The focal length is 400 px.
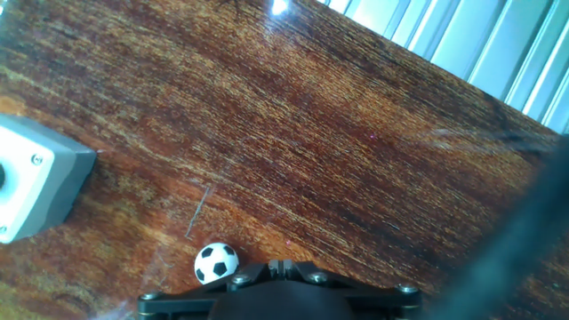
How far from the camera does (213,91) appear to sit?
1.124 feet

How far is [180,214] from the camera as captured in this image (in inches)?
13.52

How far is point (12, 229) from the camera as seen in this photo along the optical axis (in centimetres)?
26.7

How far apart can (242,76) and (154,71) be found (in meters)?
0.074

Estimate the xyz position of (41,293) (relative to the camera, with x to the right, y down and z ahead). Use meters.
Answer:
(-0.207, 0.116, 0.338)

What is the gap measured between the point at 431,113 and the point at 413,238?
0.366ft

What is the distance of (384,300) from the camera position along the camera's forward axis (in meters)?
0.116

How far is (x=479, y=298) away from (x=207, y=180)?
0.863ft

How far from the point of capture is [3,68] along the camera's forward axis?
33.3 centimetres

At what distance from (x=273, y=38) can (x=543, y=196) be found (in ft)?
0.914

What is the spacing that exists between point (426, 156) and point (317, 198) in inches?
4.06

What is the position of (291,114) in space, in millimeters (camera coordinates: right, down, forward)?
(3, -36, 348)

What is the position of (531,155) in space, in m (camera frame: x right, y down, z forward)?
(0.218, -0.001, 0.361)

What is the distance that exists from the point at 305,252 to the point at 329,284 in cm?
22.7

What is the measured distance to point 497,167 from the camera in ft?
1.178

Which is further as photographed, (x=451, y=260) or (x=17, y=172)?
(x=451, y=260)

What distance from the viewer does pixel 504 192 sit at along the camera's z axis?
1.180 ft

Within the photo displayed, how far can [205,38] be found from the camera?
0.342 m

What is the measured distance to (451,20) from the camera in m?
0.359

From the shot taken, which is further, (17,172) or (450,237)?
(450,237)
